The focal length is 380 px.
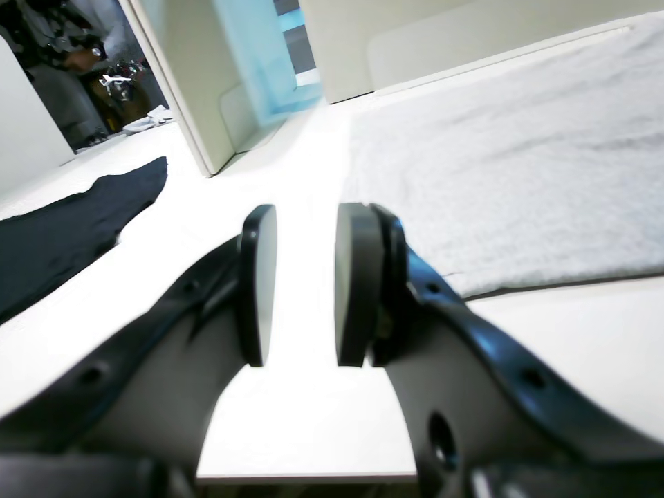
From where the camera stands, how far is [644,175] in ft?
0.822

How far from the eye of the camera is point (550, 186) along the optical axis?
27.1 cm

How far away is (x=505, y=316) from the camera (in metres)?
0.199

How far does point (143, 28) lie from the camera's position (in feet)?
1.371

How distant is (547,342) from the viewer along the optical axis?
180 mm

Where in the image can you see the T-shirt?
(549, 151)
